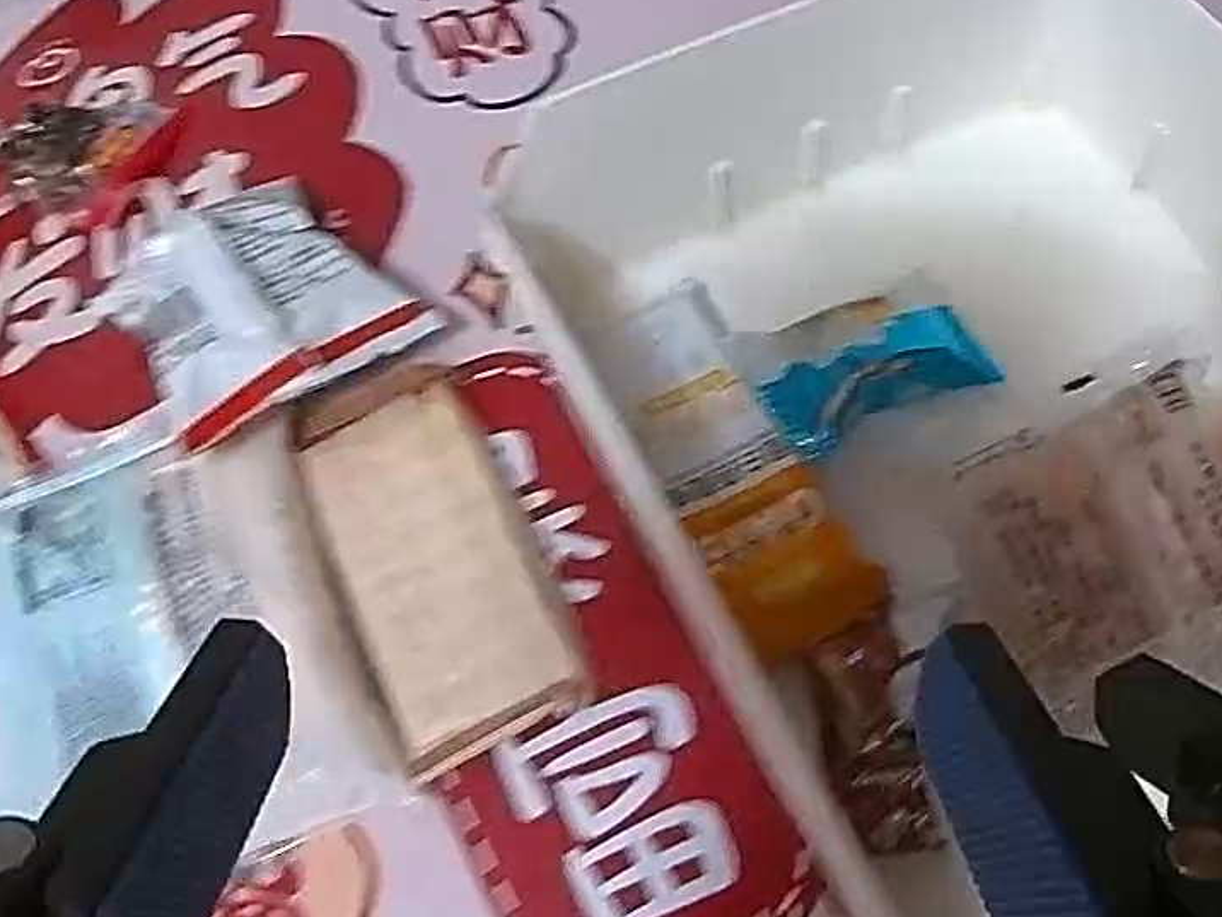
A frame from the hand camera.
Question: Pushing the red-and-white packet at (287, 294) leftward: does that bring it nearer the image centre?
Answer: no

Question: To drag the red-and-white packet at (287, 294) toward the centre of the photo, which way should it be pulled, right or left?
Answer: right

